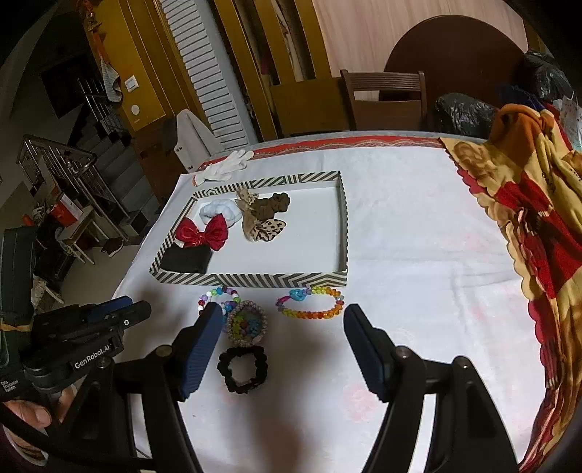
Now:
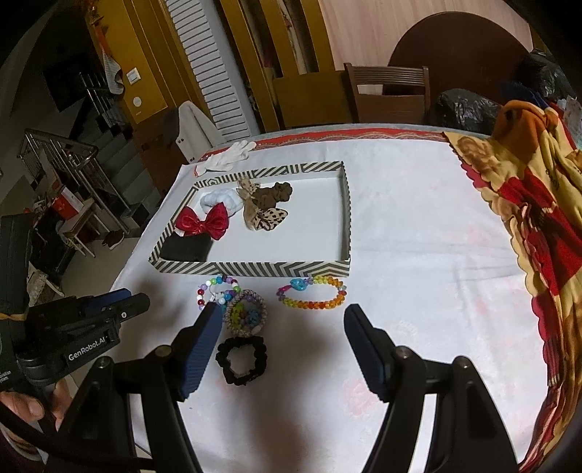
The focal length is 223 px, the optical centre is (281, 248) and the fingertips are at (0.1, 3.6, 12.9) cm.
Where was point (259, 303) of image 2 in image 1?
[259, 314]
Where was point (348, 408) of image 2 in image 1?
[348, 413]
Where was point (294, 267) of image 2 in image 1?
[292, 278]
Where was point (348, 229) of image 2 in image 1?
[345, 240]
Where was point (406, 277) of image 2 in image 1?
[405, 284]
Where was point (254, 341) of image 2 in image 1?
[254, 350]
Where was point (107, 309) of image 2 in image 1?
[110, 317]
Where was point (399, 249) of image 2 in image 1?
[397, 257]
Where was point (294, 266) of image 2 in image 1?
[293, 277]
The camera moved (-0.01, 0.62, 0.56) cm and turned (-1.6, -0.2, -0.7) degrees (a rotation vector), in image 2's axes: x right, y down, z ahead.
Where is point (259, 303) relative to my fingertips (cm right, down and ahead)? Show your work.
In image 1: (259, 314)
Lens distortion: small
Corrected for the turn = (259, 314) rotated by (1.6, 0.2, 0.7) degrees = (259, 307)
Disparity in y = 307 - 303 = 4 px, too small to triangulate
Estimated depth ≈ 26.6 cm
Right of the camera ≈ -2.7 cm
Down from the camera ≈ 6.7 cm
From the fingertips = (right, down, depth) - fingertips = (-2.7, 6.7, 26.6) - (0.1, 3.6, 12.9) = (-2.8, 3.1, 13.7) cm
Between the fingers? no
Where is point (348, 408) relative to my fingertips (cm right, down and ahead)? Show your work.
In image 1: (348, 413)
Lens distortion: too large to triangulate
Estimated depth ≈ 17.6 cm
Right of the camera ≈ 6.8 cm
Down from the camera ≈ 16.1 cm
From the fingertips = (right, down, depth) - fingertips = (6.8, 16.1, 17.6) - (0.1, 3.6, 12.9) = (6.7, 12.5, 4.7) cm
Between the fingers? no
